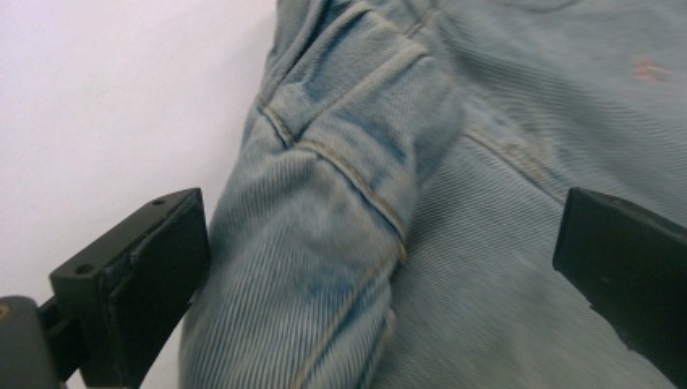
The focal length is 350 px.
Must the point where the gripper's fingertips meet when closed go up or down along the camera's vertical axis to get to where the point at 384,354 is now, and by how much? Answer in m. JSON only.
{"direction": "down", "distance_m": 0.042}

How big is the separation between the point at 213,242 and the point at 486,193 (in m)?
0.102

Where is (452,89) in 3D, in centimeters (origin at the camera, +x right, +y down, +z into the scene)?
(5.2, -4.8, 16.3)

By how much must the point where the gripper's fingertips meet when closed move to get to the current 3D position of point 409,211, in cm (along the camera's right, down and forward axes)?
(1.2, -0.1, 0.5)

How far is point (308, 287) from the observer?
0.090 metres

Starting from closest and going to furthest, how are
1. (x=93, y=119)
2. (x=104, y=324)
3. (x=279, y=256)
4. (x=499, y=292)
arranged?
(x=104, y=324) < (x=279, y=256) < (x=499, y=292) < (x=93, y=119)

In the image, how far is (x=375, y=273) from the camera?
9.8 cm

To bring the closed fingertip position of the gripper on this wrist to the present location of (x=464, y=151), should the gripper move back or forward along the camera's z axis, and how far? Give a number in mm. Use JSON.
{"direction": "forward", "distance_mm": 38}

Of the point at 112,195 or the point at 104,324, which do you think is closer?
the point at 104,324

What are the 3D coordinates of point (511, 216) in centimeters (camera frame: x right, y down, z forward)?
(6.4, 0.9, 13.2)

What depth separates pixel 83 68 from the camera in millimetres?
178

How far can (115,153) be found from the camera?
15.5 centimetres

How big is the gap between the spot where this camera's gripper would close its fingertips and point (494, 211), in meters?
0.052

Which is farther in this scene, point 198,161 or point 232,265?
point 198,161

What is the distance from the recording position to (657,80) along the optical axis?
0.172m

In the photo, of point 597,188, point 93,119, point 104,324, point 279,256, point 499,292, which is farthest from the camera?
point 93,119

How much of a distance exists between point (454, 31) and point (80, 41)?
198 mm

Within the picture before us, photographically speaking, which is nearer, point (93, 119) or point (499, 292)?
point (499, 292)

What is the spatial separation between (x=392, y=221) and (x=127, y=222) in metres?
0.071

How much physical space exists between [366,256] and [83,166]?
134mm

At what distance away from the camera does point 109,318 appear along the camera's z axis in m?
0.057

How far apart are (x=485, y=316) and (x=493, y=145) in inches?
2.95

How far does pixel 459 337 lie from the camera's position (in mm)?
107

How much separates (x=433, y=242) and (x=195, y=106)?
12.6cm

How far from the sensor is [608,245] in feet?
0.248

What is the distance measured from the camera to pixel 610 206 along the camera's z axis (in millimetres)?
75

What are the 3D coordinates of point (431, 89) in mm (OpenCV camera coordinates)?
(39, -44, 150)
